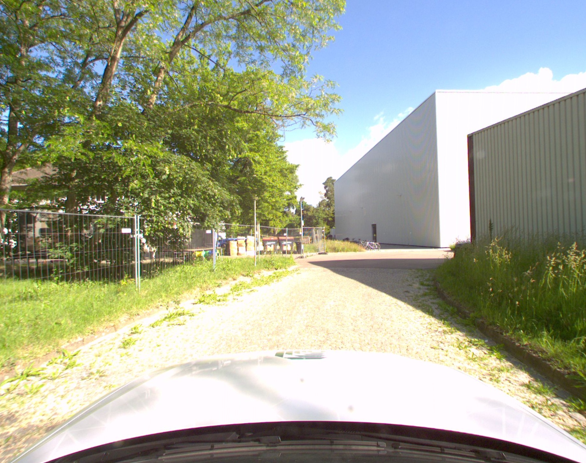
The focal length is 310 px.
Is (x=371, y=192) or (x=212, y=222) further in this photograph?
(x=371, y=192)

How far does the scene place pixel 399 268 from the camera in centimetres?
1326

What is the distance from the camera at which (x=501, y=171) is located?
38.5ft

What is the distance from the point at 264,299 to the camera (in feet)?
24.1

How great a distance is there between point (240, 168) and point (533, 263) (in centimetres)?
2242

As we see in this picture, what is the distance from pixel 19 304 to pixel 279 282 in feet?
20.8

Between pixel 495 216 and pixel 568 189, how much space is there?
307cm

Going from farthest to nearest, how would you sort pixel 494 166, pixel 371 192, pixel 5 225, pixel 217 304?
pixel 371 192, pixel 5 225, pixel 494 166, pixel 217 304

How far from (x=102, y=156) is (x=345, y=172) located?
5999 cm

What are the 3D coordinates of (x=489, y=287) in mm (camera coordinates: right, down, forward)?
(3256, 909, 5100)

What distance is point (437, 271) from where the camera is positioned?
1013 cm

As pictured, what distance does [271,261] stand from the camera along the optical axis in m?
14.0

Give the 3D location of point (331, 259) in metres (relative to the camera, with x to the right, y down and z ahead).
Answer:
(2.35, 1.66, 18.86)

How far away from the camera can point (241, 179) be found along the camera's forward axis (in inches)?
895

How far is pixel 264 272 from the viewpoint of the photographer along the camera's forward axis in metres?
12.7

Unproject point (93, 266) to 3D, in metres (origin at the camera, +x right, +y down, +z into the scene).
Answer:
(-5.82, 1.01, 9.11)

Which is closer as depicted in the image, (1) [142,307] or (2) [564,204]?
(1) [142,307]

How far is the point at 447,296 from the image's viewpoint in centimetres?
691

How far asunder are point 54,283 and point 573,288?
468 inches

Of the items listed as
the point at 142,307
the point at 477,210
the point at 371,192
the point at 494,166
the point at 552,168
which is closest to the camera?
the point at 142,307

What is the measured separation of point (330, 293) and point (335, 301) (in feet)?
2.34

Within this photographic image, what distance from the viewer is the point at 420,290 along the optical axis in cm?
855

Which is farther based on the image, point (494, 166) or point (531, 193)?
point (494, 166)
